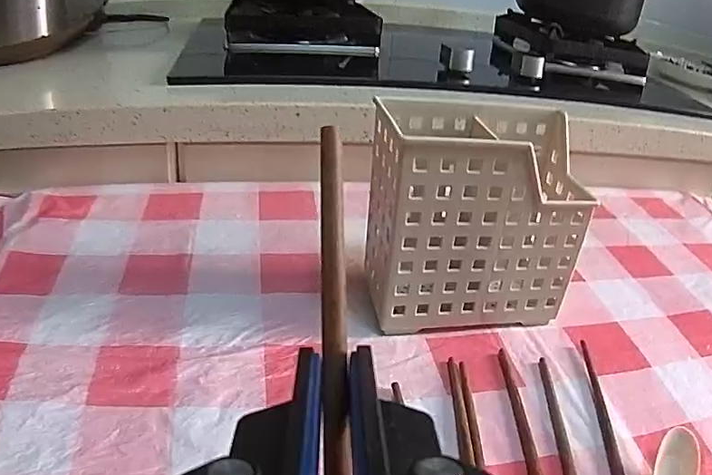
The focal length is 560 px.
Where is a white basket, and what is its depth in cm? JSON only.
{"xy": [476, 202], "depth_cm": 33.8}
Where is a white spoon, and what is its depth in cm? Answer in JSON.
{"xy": [678, 460], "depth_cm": 27.1}
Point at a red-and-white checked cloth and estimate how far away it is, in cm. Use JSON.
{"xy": [129, 317], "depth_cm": 38.1}
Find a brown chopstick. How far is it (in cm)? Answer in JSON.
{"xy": [556, 419], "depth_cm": 31.5}
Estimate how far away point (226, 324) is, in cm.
38.4
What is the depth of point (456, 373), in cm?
35.0
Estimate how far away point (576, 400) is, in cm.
33.4
